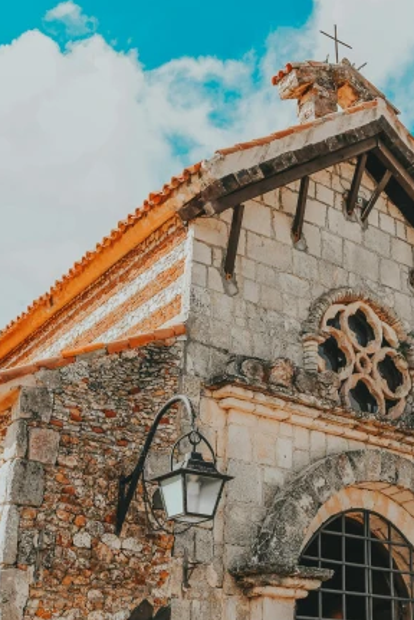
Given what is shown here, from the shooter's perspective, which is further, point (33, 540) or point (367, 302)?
point (367, 302)

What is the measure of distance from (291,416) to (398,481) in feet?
4.55

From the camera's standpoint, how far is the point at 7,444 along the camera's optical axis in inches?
270

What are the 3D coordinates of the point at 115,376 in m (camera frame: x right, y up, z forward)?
(-0.74, -0.55, 7.33)

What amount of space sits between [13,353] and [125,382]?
567 centimetres

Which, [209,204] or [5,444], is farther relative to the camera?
[209,204]

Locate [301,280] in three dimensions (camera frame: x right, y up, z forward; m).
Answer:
(0.96, 0.30, 9.01)

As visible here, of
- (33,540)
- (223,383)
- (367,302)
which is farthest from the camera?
(367,302)

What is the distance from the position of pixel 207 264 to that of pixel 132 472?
2.25 metres

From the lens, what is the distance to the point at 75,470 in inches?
269

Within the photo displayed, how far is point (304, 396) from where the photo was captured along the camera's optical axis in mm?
8080

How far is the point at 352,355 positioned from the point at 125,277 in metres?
2.53

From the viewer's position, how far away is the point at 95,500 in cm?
682

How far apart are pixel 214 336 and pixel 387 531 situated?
2.72 metres

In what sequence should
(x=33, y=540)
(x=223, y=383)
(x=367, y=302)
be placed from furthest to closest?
1. (x=367, y=302)
2. (x=223, y=383)
3. (x=33, y=540)

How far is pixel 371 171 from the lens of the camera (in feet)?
34.1

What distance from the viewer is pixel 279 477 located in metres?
7.85

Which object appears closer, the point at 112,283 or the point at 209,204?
the point at 209,204

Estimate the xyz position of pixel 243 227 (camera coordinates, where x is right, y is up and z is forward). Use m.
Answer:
(0.36, 0.80, 8.71)

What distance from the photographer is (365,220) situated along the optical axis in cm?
996

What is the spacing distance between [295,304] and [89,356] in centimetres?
249

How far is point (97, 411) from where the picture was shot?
712 cm

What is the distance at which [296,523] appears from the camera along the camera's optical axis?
7465 mm
